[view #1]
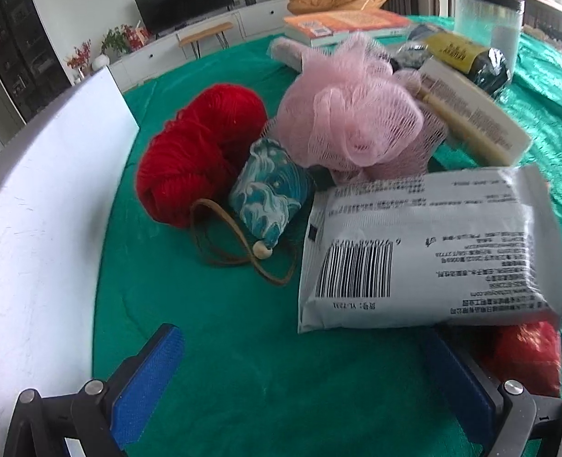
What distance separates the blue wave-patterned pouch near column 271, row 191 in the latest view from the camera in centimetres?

14.2cm

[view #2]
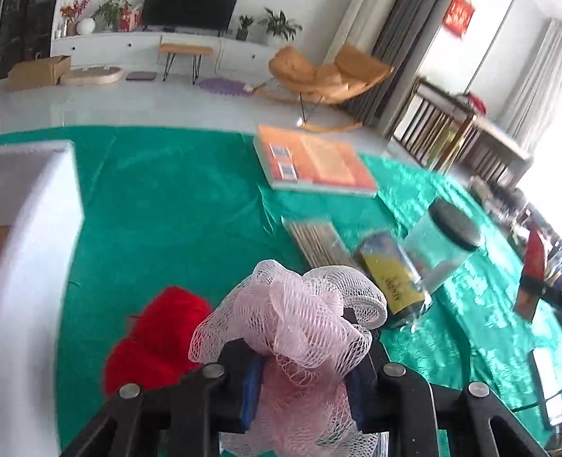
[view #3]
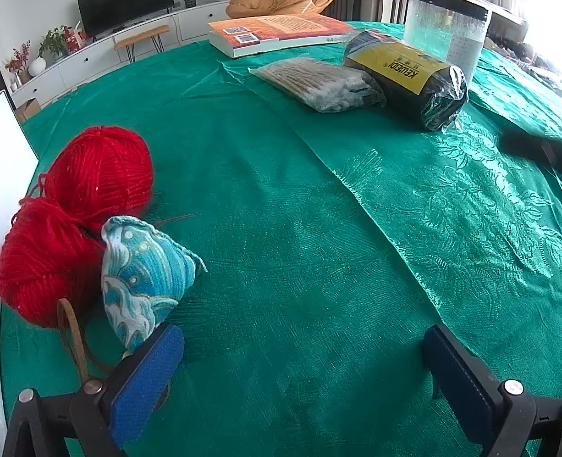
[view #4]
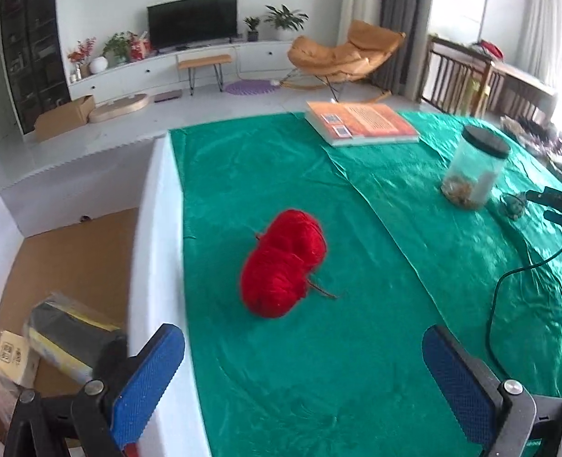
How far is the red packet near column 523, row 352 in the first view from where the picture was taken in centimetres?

6.9cm

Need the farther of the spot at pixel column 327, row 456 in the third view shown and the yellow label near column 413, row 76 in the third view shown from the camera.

The yellow label near column 413, row 76 in the third view shown

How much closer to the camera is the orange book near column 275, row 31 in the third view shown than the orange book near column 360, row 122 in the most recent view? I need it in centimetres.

20.4cm

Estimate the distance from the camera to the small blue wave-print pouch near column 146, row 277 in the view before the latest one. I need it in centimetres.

8.9cm

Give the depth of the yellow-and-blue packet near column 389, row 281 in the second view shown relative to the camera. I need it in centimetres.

30.2cm

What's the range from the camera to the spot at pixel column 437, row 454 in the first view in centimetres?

7.3cm

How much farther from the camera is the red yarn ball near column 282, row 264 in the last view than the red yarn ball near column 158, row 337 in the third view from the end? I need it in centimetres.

7.2cm

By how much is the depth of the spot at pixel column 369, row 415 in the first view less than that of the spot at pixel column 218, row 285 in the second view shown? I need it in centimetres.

19.6cm

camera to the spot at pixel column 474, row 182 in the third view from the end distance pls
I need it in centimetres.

92.0cm

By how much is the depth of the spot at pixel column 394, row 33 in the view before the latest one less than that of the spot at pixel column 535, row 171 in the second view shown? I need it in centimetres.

167.5cm

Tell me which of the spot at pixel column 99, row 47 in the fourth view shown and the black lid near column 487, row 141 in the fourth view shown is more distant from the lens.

The spot at pixel column 99, row 47 in the fourth view shown

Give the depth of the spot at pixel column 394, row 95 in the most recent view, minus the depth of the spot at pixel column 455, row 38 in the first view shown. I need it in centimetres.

218.2cm

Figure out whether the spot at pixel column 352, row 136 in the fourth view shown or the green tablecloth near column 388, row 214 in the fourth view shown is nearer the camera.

The green tablecloth near column 388, row 214 in the fourth view shown

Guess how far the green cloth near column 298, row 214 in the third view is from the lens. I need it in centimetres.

15.0cm

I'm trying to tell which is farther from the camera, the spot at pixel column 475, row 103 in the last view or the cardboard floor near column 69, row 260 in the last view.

The spot at pixel column 475, row 103 in the last view

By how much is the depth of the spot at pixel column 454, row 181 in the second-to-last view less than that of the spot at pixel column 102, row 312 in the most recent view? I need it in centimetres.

9.8cm

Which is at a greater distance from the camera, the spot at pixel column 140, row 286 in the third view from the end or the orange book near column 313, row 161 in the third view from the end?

The orange book near column 313, row 161 in the third view from the end

